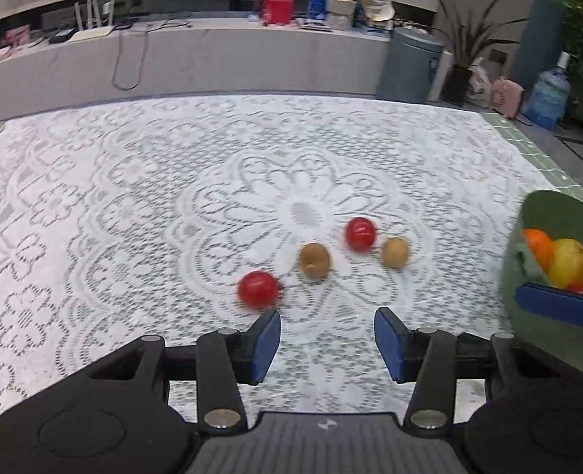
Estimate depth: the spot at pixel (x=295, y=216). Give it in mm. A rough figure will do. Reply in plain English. The camera sees the spot at pixel (x=295, y=216) at a depth of 335mm.
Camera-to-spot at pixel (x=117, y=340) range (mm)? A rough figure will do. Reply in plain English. Along the camera's viewing axis, the spot at pixel (x=117, y=340) is 225mm out.
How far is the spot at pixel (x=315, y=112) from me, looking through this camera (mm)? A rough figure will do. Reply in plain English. From the lens, the spot at pixel (x=315, y=112) is about 506mm away.
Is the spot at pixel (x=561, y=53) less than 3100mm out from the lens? Yes
